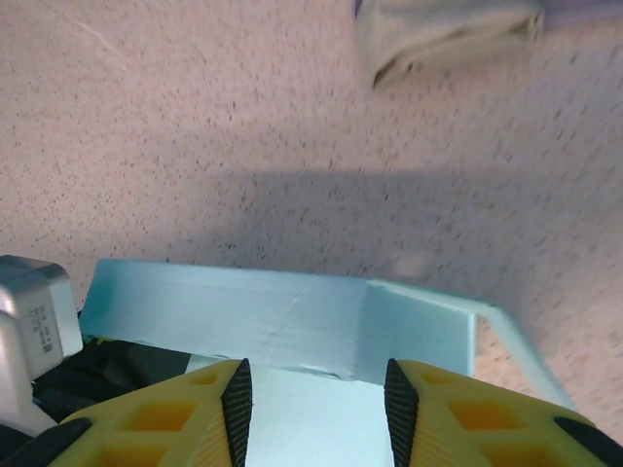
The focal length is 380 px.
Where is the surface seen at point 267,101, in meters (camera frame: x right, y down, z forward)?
(-0.037, -0.110, 0.308)

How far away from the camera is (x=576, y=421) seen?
0.06 meters

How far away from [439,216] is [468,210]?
1.8cm

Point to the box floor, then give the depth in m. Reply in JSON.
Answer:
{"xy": [311, 419], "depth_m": 0.247}

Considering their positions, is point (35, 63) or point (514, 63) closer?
point (514, 63)

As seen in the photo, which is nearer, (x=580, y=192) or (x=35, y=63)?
(x=580, y=192)

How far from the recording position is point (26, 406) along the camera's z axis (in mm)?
146

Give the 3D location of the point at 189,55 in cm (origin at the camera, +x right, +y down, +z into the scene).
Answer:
(-11.5, -16.9, 35.2)

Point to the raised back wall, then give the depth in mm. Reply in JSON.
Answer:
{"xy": [274, 326], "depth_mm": 154}

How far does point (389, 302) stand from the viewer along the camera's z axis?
0.477ft

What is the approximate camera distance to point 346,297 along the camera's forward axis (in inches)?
5.86

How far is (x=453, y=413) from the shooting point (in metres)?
0.07

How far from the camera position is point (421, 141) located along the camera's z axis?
0.834ft

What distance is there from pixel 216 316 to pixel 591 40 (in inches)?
10.41

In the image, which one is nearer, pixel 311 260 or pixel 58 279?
pixel 58 279

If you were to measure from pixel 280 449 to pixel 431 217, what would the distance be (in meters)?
0.18

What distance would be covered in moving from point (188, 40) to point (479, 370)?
1.198 ft

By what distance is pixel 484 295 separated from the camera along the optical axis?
22.4cm

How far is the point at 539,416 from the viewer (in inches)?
2.47
